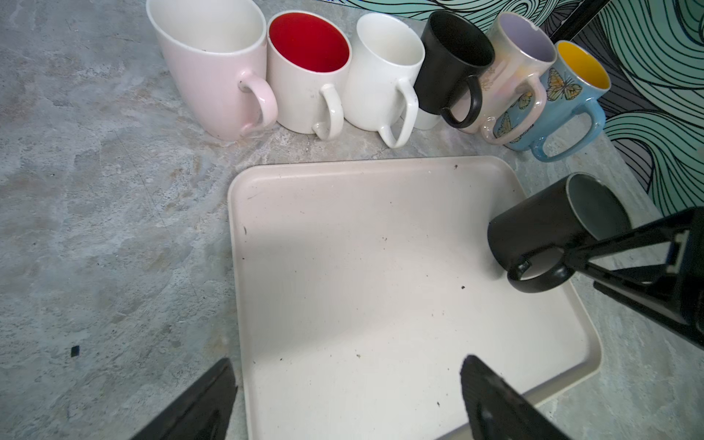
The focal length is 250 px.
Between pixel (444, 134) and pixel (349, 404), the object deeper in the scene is pixel (444, 134).
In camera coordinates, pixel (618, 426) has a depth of 26.5 cm.
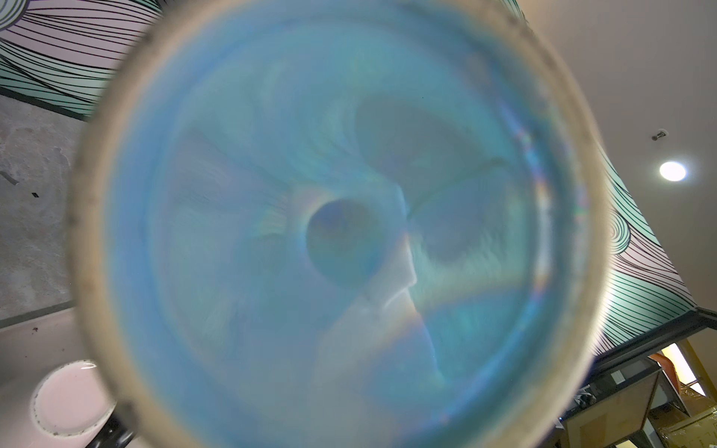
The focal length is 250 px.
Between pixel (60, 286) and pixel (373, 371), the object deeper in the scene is pixel (60, 286).
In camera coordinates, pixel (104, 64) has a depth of 43.6 cm.
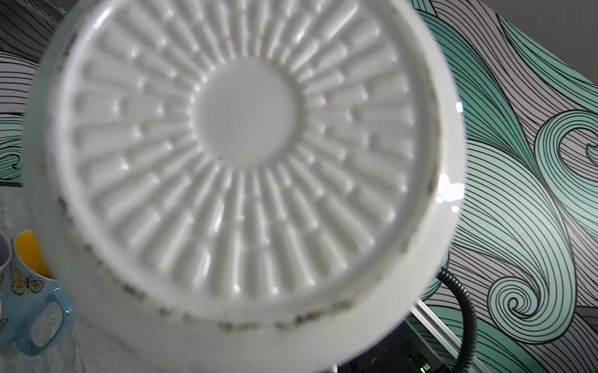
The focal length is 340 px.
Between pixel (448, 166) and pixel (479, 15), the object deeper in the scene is pixel (479, 15).
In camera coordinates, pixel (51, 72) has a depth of 5.5 cm.
